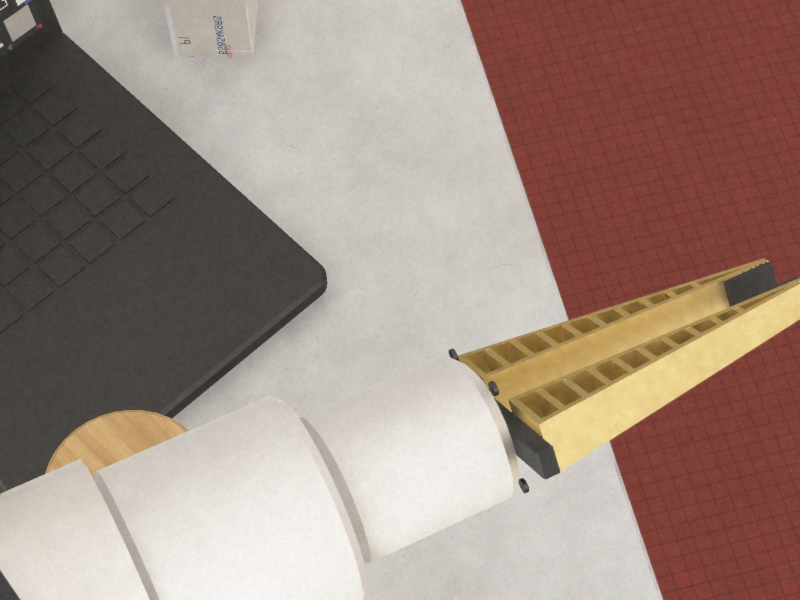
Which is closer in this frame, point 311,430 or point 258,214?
point 311,430

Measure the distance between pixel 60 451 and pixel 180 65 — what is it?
30.5 cm

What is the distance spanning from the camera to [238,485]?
0.602m

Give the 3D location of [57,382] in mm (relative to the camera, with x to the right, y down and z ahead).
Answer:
(-160, 39, 943)

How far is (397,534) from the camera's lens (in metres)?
0.625

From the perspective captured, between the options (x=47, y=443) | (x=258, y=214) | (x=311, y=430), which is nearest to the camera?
(x=311, y=430)

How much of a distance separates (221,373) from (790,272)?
897 mm

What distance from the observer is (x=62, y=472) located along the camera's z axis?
0.617 meters

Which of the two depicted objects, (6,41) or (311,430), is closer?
(311,430)

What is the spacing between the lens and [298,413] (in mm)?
946

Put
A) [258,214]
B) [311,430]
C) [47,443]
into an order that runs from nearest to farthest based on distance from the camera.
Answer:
[311,430]
[47,443]
[258,214]

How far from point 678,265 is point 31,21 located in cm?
84.3

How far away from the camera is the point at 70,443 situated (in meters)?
0.807

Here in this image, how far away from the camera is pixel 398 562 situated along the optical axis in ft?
2.974

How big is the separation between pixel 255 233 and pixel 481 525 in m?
0.185

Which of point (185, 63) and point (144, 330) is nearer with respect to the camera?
point (144, 330)

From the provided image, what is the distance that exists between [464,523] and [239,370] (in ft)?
0.434

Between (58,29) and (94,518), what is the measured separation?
50.6 cm

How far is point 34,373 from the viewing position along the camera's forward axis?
94.6cm

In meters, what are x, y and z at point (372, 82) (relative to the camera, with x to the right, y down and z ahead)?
(-0.014, -0.112, 1.041)

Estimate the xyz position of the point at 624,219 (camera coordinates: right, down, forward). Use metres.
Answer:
(0.197, -0.071, 1.772)

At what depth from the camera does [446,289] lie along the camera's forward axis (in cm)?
97.8

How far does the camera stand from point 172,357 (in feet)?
3.112
